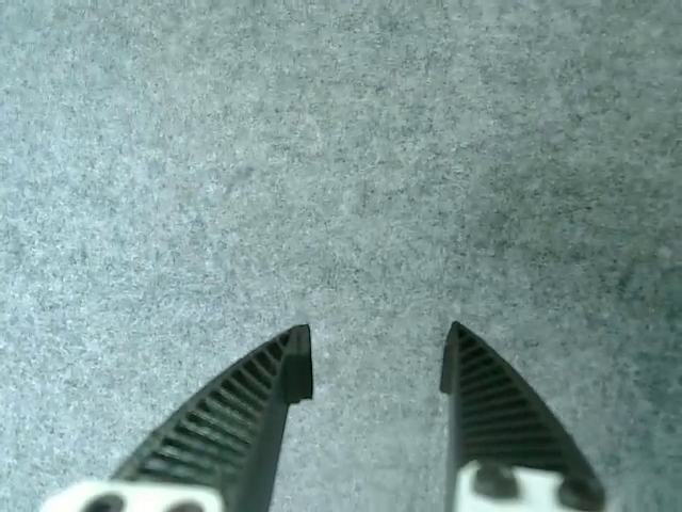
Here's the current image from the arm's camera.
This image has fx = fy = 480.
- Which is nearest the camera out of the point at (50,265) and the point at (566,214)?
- the point at (566,214)
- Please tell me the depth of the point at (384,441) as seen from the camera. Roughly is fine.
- 25 centimetres
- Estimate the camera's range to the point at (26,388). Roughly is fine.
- 30 centimetres
